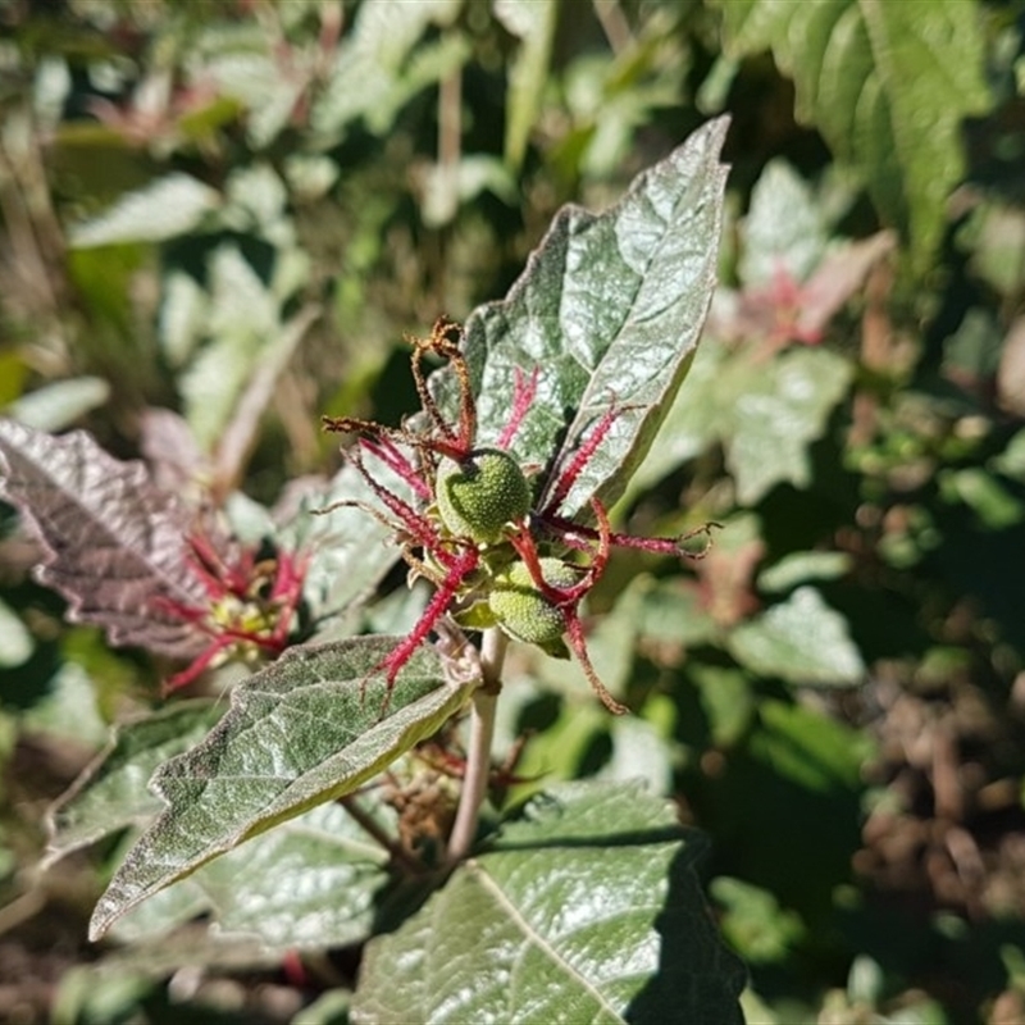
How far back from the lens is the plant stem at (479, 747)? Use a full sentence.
The camera is separated from the plant stem at (479, 747) by 22.8cm.
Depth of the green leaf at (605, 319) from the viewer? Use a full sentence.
The z-distance from the camera to the green leaf at (605, 319) is 22.4cm.
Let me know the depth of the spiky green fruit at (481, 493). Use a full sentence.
The spiky green fruit at (481, 493) lies at roughly 19.4cm from the camera.
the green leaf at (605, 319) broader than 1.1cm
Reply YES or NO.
YES
